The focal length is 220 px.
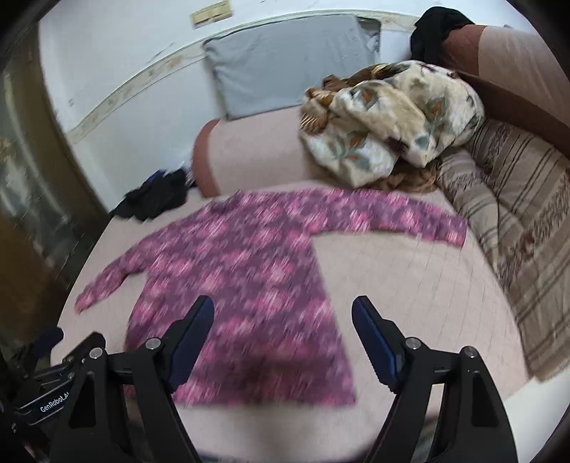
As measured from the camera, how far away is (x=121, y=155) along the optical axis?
931 millimetres

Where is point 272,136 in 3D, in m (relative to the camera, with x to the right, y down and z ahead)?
(-0.034, -0.322, 0.642)

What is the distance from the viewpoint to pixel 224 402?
0.839 ft

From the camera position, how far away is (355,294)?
359 mm

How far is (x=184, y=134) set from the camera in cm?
87.5

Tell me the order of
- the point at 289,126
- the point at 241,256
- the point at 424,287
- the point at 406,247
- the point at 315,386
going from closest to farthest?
the point at 315,386 < the point at 424,287 < the point at 406,247 < the point at 241,256 < the point at 289,126

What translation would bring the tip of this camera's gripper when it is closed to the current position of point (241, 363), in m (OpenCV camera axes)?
(-0.063, 0.148, 0.152)

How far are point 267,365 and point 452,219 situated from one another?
1.598 ft

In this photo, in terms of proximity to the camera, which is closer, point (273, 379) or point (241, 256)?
point (273, 379)

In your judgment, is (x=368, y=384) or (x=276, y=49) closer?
(x=368, y=384)

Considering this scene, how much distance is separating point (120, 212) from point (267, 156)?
0.73 metres

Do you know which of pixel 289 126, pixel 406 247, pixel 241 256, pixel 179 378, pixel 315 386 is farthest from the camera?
pixel 289 126

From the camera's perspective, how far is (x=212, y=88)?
0.74 metres

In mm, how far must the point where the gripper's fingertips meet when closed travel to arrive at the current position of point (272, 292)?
276

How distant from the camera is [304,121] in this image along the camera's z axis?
607 millimetres

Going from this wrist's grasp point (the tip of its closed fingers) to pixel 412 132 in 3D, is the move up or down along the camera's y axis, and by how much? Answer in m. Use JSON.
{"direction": "up", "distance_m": 0.280}

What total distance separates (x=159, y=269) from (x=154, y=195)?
345 mm

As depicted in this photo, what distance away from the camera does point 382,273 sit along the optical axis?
374 mm

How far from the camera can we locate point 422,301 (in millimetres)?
309

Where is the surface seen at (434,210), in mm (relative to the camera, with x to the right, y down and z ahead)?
(359, -66, 429)

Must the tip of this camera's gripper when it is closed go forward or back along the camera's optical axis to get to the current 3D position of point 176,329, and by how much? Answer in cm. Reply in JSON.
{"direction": "back", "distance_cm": 5.1}

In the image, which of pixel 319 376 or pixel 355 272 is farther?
pixel 355 272

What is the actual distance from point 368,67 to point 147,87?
94.5 cm

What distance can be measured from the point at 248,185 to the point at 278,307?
0.47 meters

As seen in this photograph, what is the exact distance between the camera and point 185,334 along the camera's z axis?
2.99 inches

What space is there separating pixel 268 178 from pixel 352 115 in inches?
13.28

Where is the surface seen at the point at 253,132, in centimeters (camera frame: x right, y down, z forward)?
(-9.9, -34.7, 65.8)
